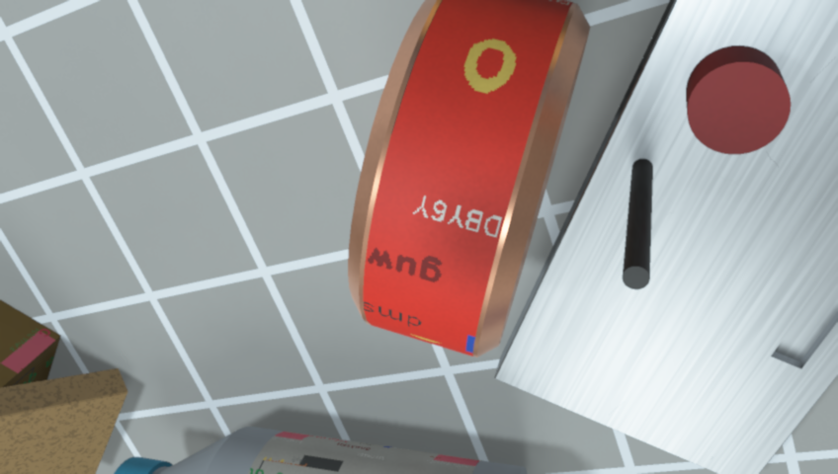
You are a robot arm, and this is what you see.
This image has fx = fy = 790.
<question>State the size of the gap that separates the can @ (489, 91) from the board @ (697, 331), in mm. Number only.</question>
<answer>8</answer>
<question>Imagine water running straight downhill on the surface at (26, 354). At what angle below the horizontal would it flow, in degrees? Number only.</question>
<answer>90</answer>
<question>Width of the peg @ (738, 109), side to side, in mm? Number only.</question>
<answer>22</answer>
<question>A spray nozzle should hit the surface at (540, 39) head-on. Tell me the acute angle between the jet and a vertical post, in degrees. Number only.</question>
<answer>64</answer>
